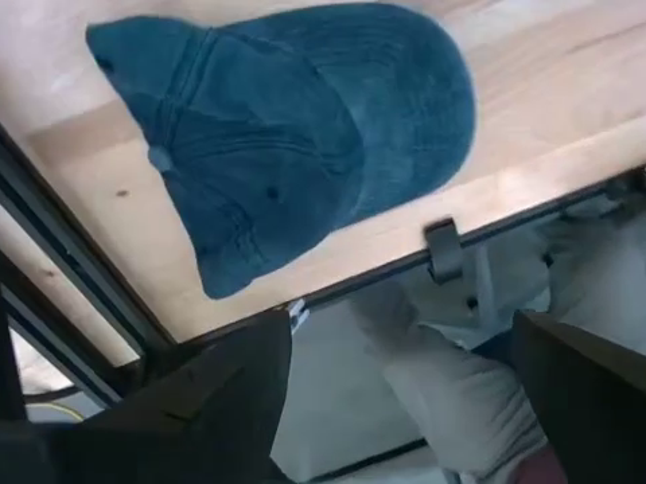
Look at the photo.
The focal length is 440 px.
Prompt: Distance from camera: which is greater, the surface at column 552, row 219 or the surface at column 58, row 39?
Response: The surface at column 552, row 219.

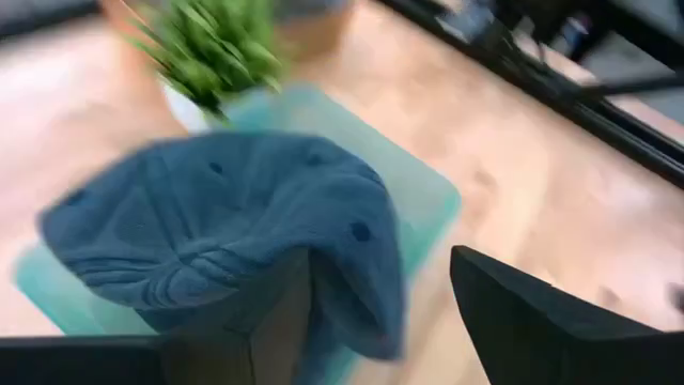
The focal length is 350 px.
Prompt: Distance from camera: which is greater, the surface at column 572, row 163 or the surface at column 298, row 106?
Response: The surface at column 572, row 163.

